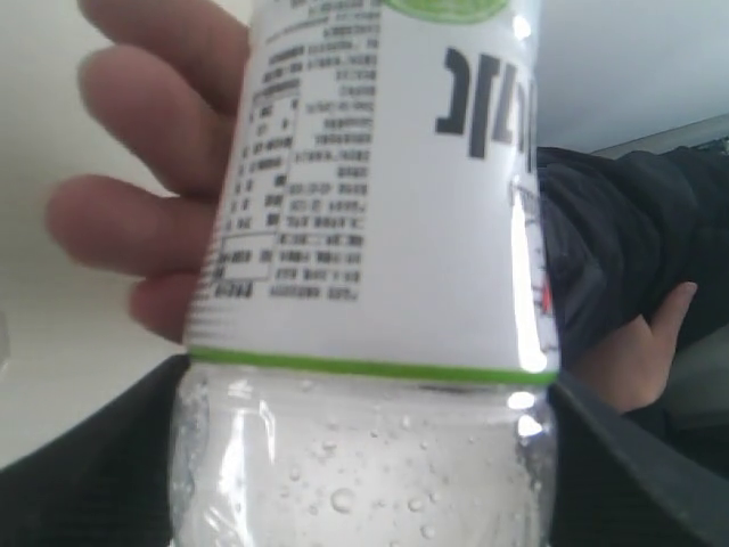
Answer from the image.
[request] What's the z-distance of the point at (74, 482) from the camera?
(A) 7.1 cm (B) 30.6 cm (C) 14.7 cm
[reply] (A)
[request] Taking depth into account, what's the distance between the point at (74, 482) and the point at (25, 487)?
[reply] 0.5 cm
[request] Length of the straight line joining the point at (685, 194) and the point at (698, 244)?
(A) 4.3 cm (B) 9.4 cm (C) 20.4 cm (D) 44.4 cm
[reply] (A)
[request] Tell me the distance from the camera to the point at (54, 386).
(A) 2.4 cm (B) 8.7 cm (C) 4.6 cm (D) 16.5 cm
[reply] (D)
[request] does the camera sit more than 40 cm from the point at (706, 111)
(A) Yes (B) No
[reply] (A)
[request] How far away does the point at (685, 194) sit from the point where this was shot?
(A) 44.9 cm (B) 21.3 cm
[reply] (A)
